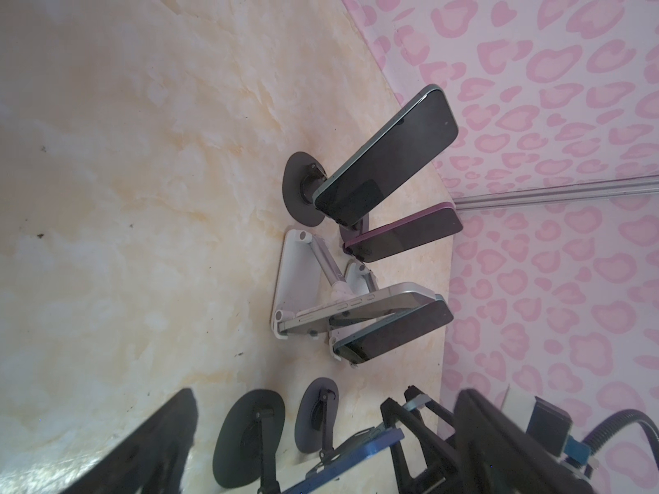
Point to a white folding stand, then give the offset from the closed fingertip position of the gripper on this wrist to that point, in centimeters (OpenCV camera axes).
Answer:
(288, 274), offset (-4.4, -2.2, 21.8)

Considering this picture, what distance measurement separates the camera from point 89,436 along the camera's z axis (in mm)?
178

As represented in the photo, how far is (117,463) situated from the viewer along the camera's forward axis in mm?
62

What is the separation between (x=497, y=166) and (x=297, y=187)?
64.0 cm

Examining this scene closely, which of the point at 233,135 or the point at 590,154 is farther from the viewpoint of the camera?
the point at 590,154

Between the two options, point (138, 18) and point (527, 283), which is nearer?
point (138, 18)

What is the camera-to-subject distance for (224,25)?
25.7cm

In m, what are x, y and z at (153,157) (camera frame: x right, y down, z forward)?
(-0.135, -0.064, 0.209)

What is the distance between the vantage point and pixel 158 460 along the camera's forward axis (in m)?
0.07

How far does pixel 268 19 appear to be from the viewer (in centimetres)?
29.9

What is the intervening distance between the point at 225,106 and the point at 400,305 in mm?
236

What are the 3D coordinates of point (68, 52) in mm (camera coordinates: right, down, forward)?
(-165, -115, 172)

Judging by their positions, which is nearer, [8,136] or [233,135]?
[8,136]

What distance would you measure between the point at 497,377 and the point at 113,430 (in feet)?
2.77

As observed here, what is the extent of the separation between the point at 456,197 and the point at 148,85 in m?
0.89

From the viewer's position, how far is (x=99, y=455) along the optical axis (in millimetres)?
181

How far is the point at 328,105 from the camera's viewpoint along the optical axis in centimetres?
38.1

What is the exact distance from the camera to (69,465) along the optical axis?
0.558 ft
